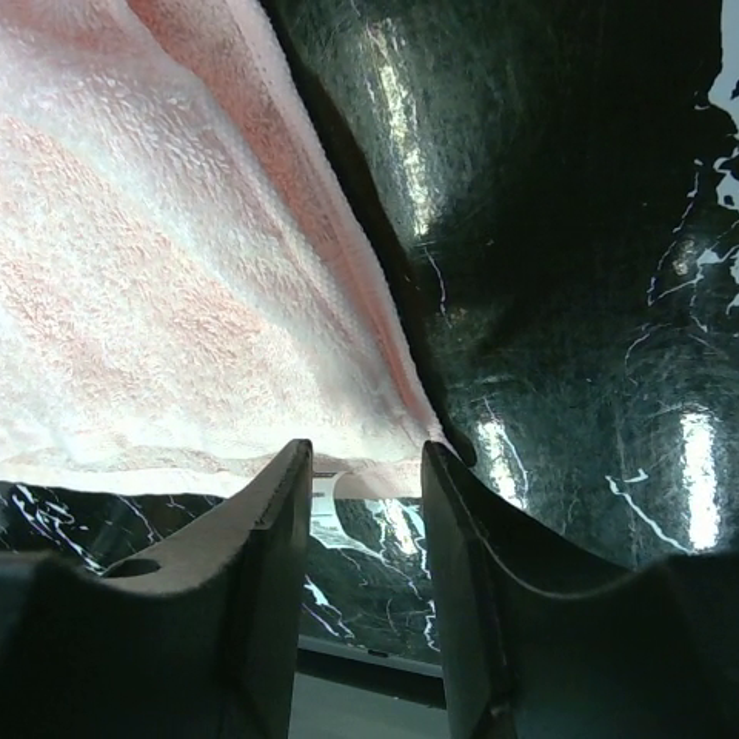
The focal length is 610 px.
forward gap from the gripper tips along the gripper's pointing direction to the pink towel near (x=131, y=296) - 5 centimeters
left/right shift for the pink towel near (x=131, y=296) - left by 7 centimeters
